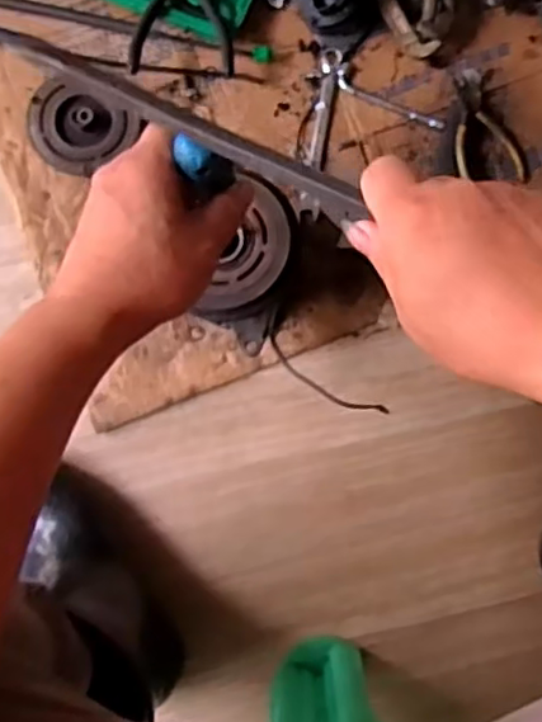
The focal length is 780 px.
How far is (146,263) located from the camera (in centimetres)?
38.2

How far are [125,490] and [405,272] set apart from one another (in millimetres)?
499

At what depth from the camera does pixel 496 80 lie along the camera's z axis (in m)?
0.733

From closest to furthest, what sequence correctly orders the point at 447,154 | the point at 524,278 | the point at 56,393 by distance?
the point at 524,278, the point at 56,393, the point at 447,154

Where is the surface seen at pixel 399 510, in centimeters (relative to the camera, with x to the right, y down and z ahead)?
(12.5, 14.0, 75.1)

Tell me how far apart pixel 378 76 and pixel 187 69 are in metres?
0.191

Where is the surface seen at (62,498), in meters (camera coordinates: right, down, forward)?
(-0.176, 0.115, 0.718)

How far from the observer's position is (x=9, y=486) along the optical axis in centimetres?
33.1

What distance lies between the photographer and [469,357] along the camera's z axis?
304mm

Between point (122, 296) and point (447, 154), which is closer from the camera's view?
point (122, 296)

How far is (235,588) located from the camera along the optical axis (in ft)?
2.455

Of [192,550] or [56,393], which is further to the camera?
[192,550]

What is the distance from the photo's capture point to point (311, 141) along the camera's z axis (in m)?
0.746

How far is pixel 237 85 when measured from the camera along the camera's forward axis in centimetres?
76.1

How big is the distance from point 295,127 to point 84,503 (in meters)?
0.398

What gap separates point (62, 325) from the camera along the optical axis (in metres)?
0.365

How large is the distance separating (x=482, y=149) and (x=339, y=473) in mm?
347

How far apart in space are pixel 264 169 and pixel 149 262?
0.071 m

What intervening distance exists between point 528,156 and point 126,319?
514 mm

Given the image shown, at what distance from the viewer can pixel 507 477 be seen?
744 mm

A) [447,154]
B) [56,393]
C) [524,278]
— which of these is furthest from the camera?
[447,154]

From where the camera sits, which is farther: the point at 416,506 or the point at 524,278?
the point at 416,506

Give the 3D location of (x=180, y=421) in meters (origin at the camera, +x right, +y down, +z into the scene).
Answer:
(-0.081, 0.053, 0.749)
